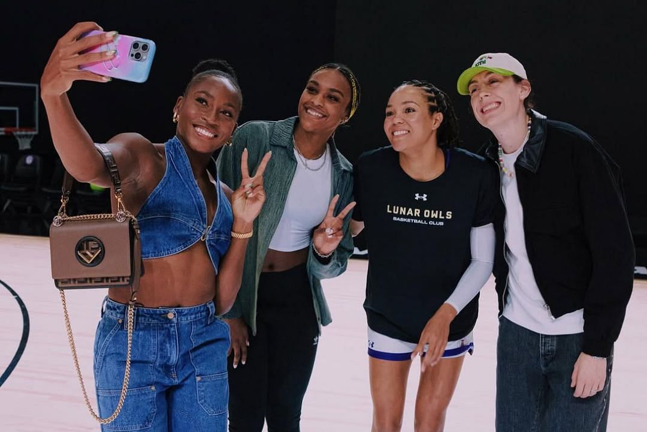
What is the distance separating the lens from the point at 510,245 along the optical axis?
215 centimetres

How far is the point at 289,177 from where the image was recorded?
8.23 ft

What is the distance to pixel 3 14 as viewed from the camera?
1060 cm

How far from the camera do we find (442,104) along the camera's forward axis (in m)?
2.36

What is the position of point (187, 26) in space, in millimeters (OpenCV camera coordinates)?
(-2014, -2802, 9922)

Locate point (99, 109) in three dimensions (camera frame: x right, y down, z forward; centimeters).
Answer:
(-350, -166, 1050)

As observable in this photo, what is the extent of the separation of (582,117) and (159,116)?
6.06 meters

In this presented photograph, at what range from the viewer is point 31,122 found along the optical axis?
36.0ft

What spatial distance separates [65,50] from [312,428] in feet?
8.40

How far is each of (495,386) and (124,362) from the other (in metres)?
2.95

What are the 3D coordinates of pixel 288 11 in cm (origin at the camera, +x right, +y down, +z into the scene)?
(-50, -290, 951)

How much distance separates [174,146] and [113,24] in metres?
9.07

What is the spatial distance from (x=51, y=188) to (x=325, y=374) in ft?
21.5

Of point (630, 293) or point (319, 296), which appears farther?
point (319, 296)

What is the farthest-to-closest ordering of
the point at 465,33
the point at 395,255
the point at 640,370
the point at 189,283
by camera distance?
the point at 465,33 → the point at 640,370 → the point at 395,255 → the point at 189,283

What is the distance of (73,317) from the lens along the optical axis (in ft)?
17.3

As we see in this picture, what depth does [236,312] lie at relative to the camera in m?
2.46

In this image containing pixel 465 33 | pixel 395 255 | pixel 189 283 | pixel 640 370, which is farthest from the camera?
pixel 465 33

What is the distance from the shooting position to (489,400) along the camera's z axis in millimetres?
3977

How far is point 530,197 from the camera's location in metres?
2.06

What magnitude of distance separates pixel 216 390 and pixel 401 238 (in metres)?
0.81

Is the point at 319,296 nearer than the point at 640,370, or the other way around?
the point at 319,296
